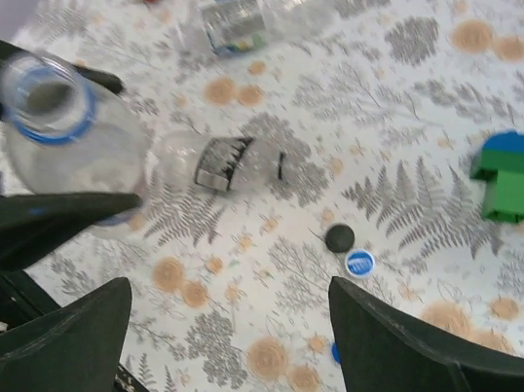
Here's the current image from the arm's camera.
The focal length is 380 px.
Reading the photo left to right like a line of English text, do you come to the blue cap at pixel (360, 263) after or before the photo's centre?
Answer:
After
Split the photo with one vertical cut so the blue cap at pixel (360, 263) and the green-and-blue block at pixel (510, 180) land in different parts: is the green-and-blue block at pixel (510, 180) in the right or left part?
Answer:
Right
If the photo were rotated 180 degrees, which side of the black cap at pixel (340, 236) would the green-and-blue block at pixel (510, 180) be on, right or left?
Answer:
Left
